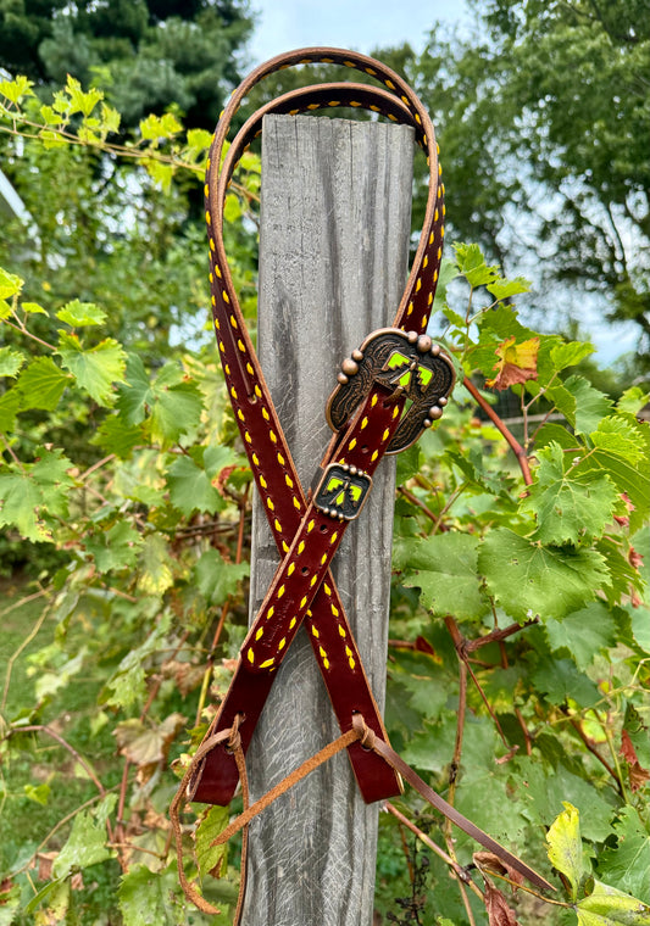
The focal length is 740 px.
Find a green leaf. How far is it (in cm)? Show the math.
Position in the image: (538, 575)
Endpoints: (478, 563), (599, 587)
Size in the image = √((599 - 478)² + (587 - 563)²) = 123 px
Real size ≈ 8.1 cm
Distance from the camera = focal length · real size / size in the image = 740 · 8.1 / 123 = 48.7 cm
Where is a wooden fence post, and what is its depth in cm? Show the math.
Position in the image: (304, 360)
Endpoints: (310, 920), (334, 122)
Size in the image = √((334 - 310)² + (920 - 122)²) = 798 px
Real size ≈ 48.9 cm
Distance from the camera = focal length · real size / size in the image = 740 · 48.9 / 798 = 45.3 cm
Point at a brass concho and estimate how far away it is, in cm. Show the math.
Position in the image: (399, 378)
Endpoints: (329, 396), (453, 369)
Size in the image = √((453 - 329)² + (396 - 369)²) = 127 px
Real size ≈ 7.2 cm
Distance from the camera = focal length · real size / size in the image = 740 · 7.2 / 127 = 42.0 cm
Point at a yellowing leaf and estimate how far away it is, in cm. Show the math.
Position in the image: (567, 847)
Endpoints: (564, 802), (573, 899)
Size in the image = √((573 - 564)² + (899 - 802)²) = 97 px
Real size ≈ 5.7 cm
Distance from the camera = focal length · real size / size in the image = 740 · 5.7 / 97 = 43.5 cm
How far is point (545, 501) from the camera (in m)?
0.489
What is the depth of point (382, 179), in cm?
45.0
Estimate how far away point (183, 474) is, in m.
0.707
